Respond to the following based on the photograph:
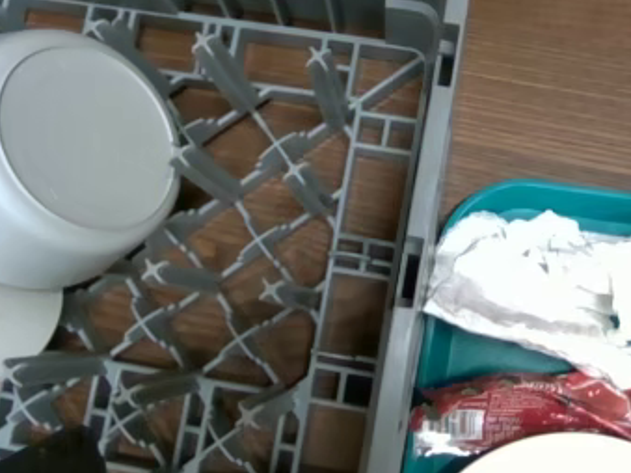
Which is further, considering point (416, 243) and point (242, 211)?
point (242, 211)

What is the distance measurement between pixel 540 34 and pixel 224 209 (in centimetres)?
21.8

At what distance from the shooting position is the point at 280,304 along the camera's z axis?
345mm

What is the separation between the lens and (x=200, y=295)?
34.9 cm

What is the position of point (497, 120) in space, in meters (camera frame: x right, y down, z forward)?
(0.110, -0.070, 0.353)

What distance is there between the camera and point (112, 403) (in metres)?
0.34

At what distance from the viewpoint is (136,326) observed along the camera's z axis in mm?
350

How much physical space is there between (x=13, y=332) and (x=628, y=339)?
0.986 feet

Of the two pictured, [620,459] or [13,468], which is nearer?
[13,468]

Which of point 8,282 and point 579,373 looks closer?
point 8,282

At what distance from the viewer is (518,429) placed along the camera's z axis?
0.31m

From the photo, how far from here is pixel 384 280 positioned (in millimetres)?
331

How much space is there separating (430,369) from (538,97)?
174mm

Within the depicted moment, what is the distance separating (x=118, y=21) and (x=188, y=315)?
16.5 centimetres

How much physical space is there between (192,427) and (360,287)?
0.12 meters

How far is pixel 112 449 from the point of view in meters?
0.34

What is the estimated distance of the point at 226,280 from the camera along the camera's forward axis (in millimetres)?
351

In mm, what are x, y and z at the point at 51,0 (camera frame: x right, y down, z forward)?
(-156, -141, 385)

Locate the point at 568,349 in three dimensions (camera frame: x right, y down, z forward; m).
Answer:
(0.124, 0.055, 0.283)

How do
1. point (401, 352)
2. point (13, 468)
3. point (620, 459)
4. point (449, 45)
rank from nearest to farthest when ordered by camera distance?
point (13, 468), point (401, 352), point (449, 45), point (620, 459)

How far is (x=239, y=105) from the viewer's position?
1.139ft

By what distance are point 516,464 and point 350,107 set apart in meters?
0.21

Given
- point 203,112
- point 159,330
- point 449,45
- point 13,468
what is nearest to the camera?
point 13,468
